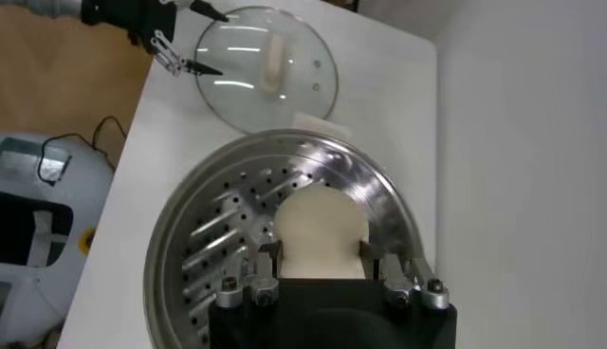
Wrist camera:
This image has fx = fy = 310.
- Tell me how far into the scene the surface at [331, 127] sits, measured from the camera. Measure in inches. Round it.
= 15
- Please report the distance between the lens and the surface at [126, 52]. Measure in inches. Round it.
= 50
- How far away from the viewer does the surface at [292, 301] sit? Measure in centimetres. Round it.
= 15
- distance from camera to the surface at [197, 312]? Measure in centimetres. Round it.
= 34
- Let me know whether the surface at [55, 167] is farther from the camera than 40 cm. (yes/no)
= Yes.
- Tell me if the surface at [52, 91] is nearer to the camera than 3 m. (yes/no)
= Yes.
